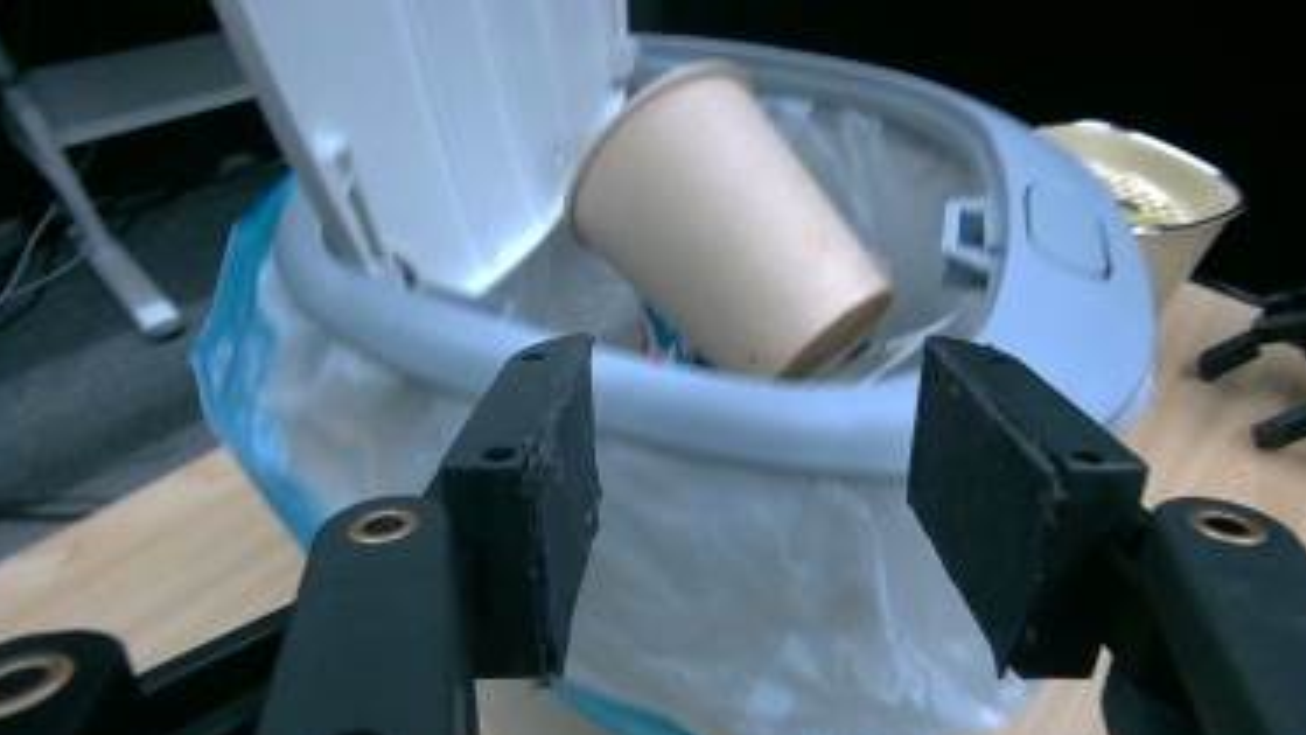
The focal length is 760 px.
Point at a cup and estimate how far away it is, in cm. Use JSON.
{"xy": [733, 218], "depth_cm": 20.5}
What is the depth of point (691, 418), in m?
0.134
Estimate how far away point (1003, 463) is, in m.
0.085
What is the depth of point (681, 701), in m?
0.166
